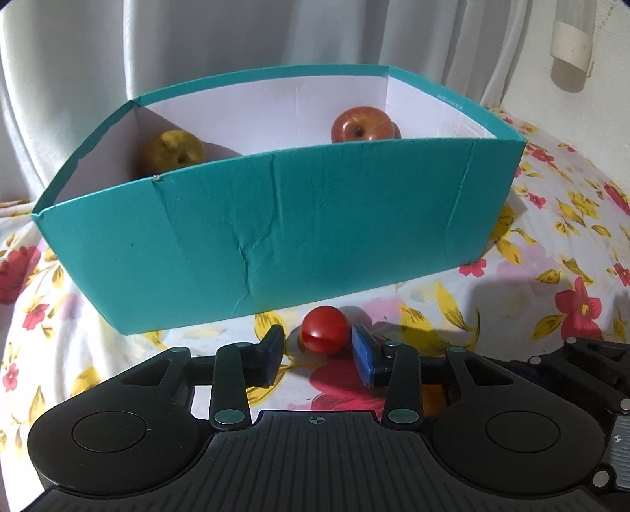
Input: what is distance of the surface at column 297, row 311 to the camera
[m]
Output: Maybe 0.185 meters.
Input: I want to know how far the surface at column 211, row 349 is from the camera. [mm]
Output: Looks like 166 millimeters.
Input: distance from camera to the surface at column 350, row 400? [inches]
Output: I'd estimate 5.7 inches.
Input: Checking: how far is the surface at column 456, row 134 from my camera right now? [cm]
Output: The depth is 21.0 centimeters.
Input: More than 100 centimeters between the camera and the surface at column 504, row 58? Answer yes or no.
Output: No
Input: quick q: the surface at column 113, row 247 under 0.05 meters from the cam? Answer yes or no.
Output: No
